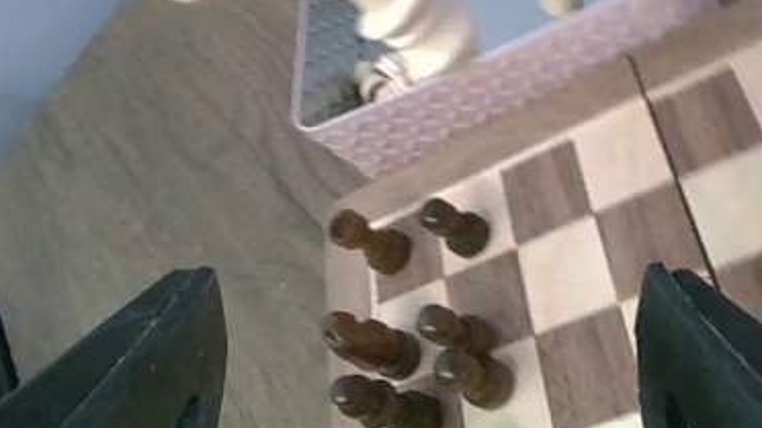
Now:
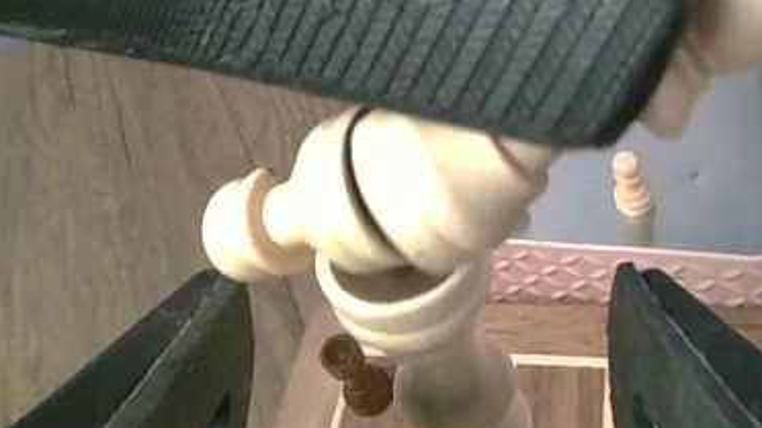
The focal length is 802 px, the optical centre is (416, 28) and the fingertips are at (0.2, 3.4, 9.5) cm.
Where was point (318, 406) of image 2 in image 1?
[357, 284]
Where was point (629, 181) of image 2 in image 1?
out of view
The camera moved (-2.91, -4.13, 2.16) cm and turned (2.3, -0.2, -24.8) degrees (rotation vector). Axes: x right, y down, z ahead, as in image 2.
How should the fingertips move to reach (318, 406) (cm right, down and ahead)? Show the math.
Same point in image 1: (357, 284)
Lens distortion: small
Without the rotation = (357, 284) rotated by (-2.3, 0.2, 24.8) degrees = (249, 270)
Disparity in y = 270 - 406 = -136 px
Pixels from centre = 270 - 28 = 242 px
Depth = (focal length × move down - pixels from centre × move ahead) / disparity = (802 × (-4.13) - 242 × 2.16) / (-136) = (-3312.26 - 522.72) / (-136) = -3834.98 / (-136) = 28.2 cm
Right of the camera = (x - centre x) × depth / focal length = (318 - 416) × 28.2 / 802 = -3.4 cm
Down from the camera = (y - centre y) × depth / focal length = (406 - 28) × 28.2 / 802 = 13.3 cm
Offset = (right, down, depth) - fingertips = (-3.4, 13.3, 28.2) - (0.2, 3.4, 9.5) = (-3.6, 9.9, 18.7) cm
Between the fingers? no
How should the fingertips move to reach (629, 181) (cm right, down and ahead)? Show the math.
Same point in image 1: out of view, so can't triangulate
Estimated depth ≈ 31.4 cm
Right of the camera = (x - centre x) × depth / focal length = (629 - 416) × 31.4 / 802 = 8.3 cm
Down from the camera = (y - centre y) × depth / focal length = (181 - 28) × 31.4 / 802 = 6.0 cm
Offset = (right, down, depth) - fingertips = (8.3, 6.0, 31.4) - (0.2, 3.4, 9.5) = (8.1, 2.6, 21.9) cm
Between the fingers? no
